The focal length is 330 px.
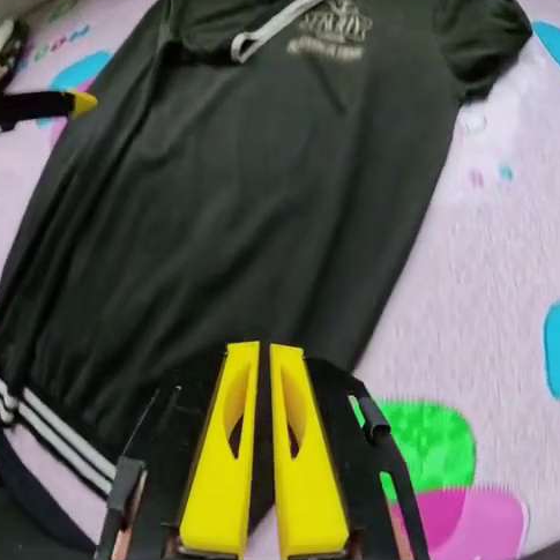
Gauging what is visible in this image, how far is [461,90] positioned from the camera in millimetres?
304

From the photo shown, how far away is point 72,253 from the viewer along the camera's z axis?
322 mm

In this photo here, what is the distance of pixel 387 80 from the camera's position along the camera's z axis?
31.2cm

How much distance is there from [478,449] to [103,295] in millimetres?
381

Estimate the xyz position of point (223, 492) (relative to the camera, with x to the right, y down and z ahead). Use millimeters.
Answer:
(-12, 45, 59)

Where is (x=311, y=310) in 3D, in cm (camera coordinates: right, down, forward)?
(2.6, 2.5, 27.1)

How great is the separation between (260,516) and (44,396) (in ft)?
0.88

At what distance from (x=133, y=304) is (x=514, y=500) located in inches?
15.92

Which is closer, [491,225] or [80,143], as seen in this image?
[491,225]

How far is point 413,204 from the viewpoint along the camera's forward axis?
283mm

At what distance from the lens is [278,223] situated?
0.952ft

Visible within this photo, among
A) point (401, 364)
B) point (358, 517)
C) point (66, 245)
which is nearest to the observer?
point (358, 517)

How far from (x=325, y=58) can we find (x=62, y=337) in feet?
1.38

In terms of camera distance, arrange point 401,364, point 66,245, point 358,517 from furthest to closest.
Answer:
point 66,245 → point 401,364 → point 358,517

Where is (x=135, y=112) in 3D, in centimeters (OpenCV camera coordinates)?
(-17.1, -21.3, 35.7)

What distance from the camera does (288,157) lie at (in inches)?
12.06

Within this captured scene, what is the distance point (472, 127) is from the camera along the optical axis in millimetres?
297

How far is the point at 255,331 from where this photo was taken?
0.27 meters

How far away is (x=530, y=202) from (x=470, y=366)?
17.7 centimetres

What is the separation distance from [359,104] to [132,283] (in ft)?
0.94

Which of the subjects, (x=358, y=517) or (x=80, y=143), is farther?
(x=80, y=143)

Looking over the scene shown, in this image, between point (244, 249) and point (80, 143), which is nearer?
point (244, 249)

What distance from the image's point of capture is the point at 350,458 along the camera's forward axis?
7.0 centimetres
